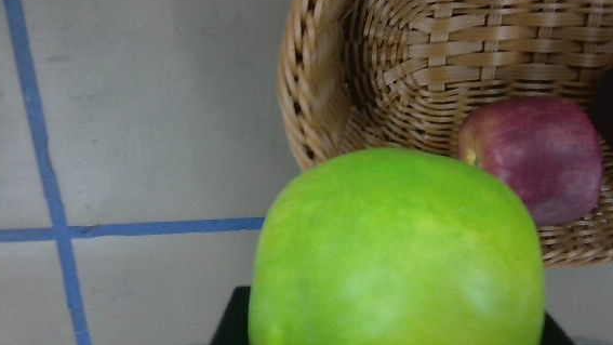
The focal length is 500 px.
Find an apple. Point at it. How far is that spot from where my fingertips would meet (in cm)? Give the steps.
Where the fingertips would meet: pixel (376, 303), depth ≈ 16.0 cm
Apple: pixel (398, 270), depth ≈ 10.9 cm
Ahead = object depth − fingertip depth = 10.9 − 16.0 = -5.1 cm
Right of the fingertips ≈ 0.1 cm
Down from the fingertips ≈ -2.5 cm
Straight-line distance = √(ahead² + right² + down²) = √((-5.1)² + 0.1² + (-2.5)²) = 5.7 cm
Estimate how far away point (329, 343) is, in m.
0.110
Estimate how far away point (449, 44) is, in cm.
31.1
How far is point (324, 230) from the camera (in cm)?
11.8
